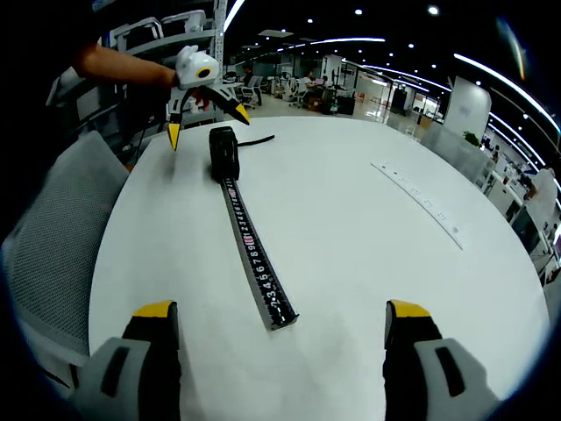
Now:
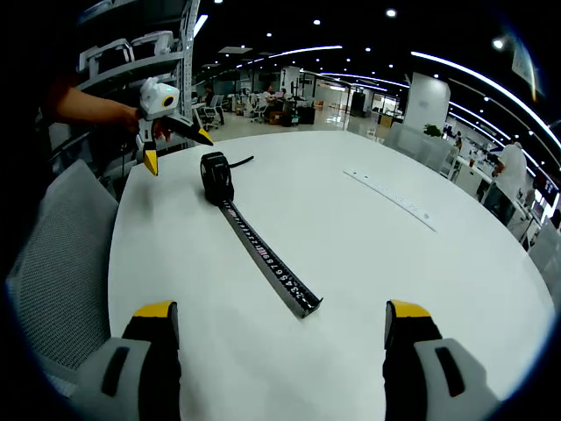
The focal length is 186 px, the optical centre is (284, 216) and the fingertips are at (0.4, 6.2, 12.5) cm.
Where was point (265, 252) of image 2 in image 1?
[252, 242]
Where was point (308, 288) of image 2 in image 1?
[286, 297]
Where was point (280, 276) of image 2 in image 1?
[260, 275]
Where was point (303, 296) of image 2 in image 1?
[279, 305]
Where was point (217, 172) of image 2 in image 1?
[222, 147]
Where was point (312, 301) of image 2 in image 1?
[287, 314]
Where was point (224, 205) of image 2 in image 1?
[226, 184]
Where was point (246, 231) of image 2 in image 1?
[240, 215]
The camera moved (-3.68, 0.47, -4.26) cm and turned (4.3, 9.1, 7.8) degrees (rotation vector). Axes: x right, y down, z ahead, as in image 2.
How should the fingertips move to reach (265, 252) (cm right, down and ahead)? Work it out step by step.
Same point in image 1: (252, 242)
Lens distortion: small
With the camera's turn undone = (252, 242) rotated by (-4.3, -9.1, -7.8) degrees = (225, 264)
Shift in x = 225 - 265 = -40 px
Pixels from centre = 225 - 284 = -59 px
Depth = (focal length · move right - pixels from centre · move ahead) / shift = (186 · (-3.68) - (-59) · (-4.26)) / (-40) = (-684.48 - 251.34) / (-40) = -935.82 / (-40) = 23.4 cm
Right of the camera = (x - centre x) · depth / focal length = (265 - 284) · 23.4 / 186 = -2.4 cm
Down from the camera = (y - centre y) · depth / focal length = (252 - 216) · 23.4 / 186 = 4.5 cm
From the fingertips = (right, down, depth) - fingertips = (-2.4, 4.5, 23.4) - (0.4, 6.2, 12.5) = (-2.8, -1.7, 10.9) cm
Would closing now pinch that exact spot? no
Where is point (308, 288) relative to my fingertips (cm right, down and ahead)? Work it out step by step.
Same point in image 1: (286, 297)
Lens distortion: small
With the camera's turn undone = (286, 297) rotated by (-4.3, -9.1, -7.8) degrees = (268, 316)
Shift in x = 268 - 308 = -40 px
Pixels from centre = 268 - 284 = -16 px
Depth = (focal length · move right - pixels from centre · move ahead) / shift = (186 · (-3.68) - (-16) · (-4.26)) / (-40) = (-684.48 - 68.16) / (-40) = -752.64 / (-40) = 18.8 cm
Right of the camera ≈ 2.6 cm
Down from the camera ≈ 7.8 cm
From the fingertips = (right, down, depth) - fingertips = (2.6, 7.8, 18.8) - (0.4, 6.2, 12.5) = (2.2, 1.6, 6.3) cm
Would closing now pinch that exact spot? no
